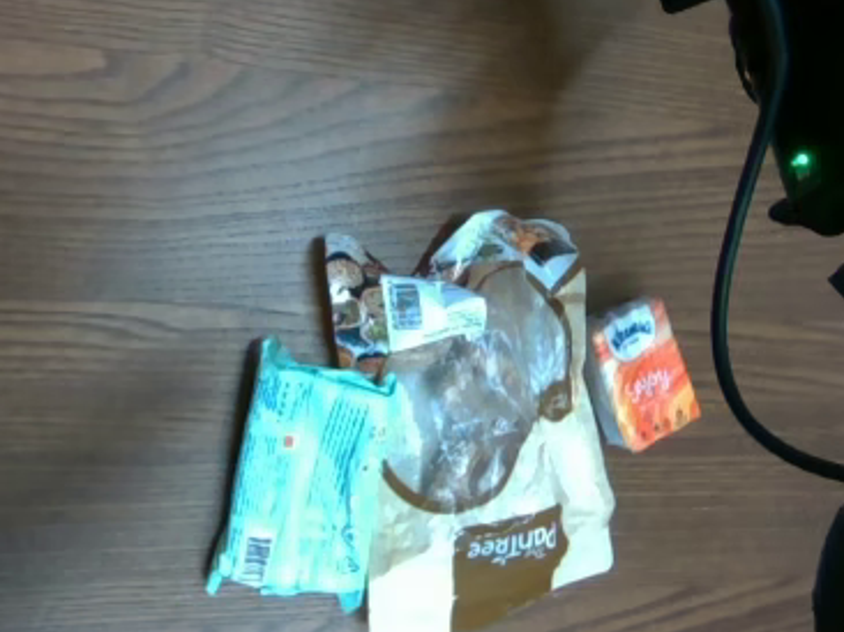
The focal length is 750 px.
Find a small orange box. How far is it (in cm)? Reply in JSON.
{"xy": [644, 397], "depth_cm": 41.4}
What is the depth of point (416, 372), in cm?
38.1
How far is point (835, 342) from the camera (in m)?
0.485
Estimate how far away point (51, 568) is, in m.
0.353
